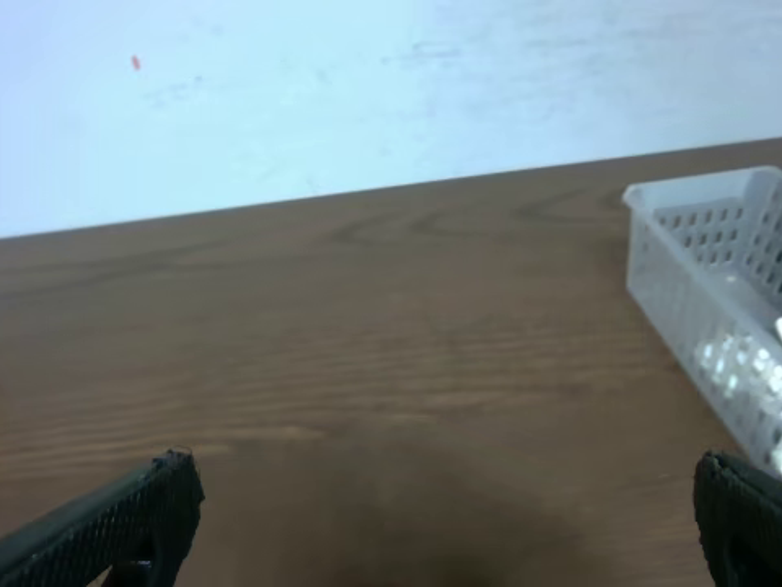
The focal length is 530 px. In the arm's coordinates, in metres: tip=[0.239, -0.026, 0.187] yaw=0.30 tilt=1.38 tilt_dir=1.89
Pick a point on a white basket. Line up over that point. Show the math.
White basket: at (750, 253)
Where the gripper would land: below the picture
Error right in the picture ≈ 0.248 m
Error up in the picture ≈ 0.316 m
Picture right, in the arm's axes = (cos(yaw), sin(yaw)) = (cos(0.30), sin(0.30)) = (0.955, 0.296)
Picture up, in the arm's axes = (-sin(yaw), cos(yaw)) = (-0.296, 0.955)
Move = error right * picture right + error up * picture up = 0.248 * (0.955, 0.296) + 0.316 * (-0.296, 0.955) = (0.143, 0.375) m
New position = tip + move = (0.239, -0.026) + (0.143, 0.375) = (0.382, 0.349) m
Length of the move = sqrt(0.143^2 + 0.375^2) = 0.401 m
Already lined up (within 0.02 m)? 0.401 >= 0.02, so no
